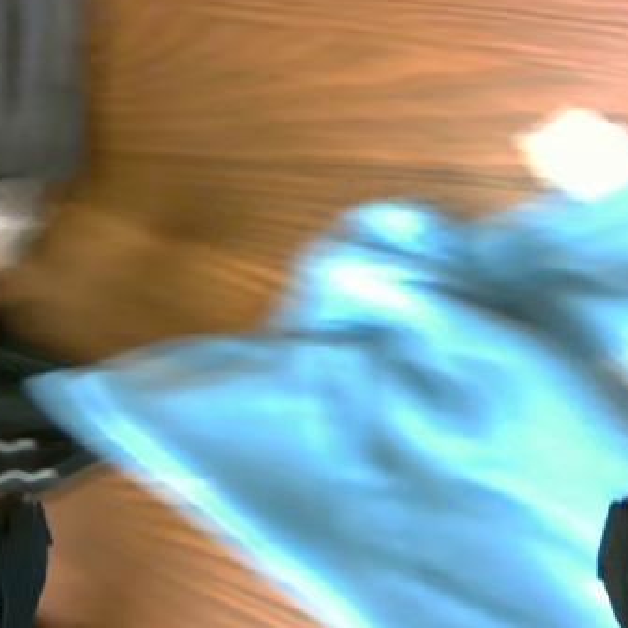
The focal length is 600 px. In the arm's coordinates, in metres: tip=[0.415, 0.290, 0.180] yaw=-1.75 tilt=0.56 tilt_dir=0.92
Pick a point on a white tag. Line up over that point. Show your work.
White tag: at (582, 151)
Spot straight below the gripper: (537, 321)
Error right in the picture: about 0.012 m
Error up in the picture: about 0.068 m
Picture right, in the arm's axes = (cos(yaw), sin(yaw)) = (cos(-1.75), sin(-1.75)) = (-0.178, -0.984)
Picture up, in the arm's axes = (-sin(yaw), cos(yaw)) = (0.984, -0.178)
Move = error right * picture right + error up * picture up = 0.012 * (-0.178, -0.984) + 0.068 * (0.984, -0.178) = (0.065, -0.024) m
Goal = tip + move = (0.415, 0.290) + (0.065, -0.024) = (0.480, 0.266) m
Length of the move = sqrt(0.065^2 + (-0.024)^2) = 0.069 m
Already lined up (within 0.02 m)? 0.069 >= 0.02, so no
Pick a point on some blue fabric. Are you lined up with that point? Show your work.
Blue fabric: at (534, 363)
Spot straight below the gripper: (537, 321)
Error right in the picture: about 0.001 m
Error up in the picture: about -0.017 m
Picture right, in the arm's axes = (cos(yaw), sin(yaw)) = (cos(-1.75), sin(-1.75)) = (-0.178, -0.984)
Picture up, in the arm's axes = (-sin(yaw), cos(yaw)) = (0.984, -0.178)
Move = error right * picture right + error up * picture up = 0.001 * (-0.178, -0.984) + (-0.017) * (0.984, -0.178) = (-0.017, 0.002) m
Goal = tip + move = (0.415, 0.290) + (-0.017, 0.002) = (0.398, 0.292) m
Length of the move = sqrt((-0.017)^2 + 0.002^2) = 0.017 m
Lined up (within 0.02 m)? 0.017 < 0.02, so yes
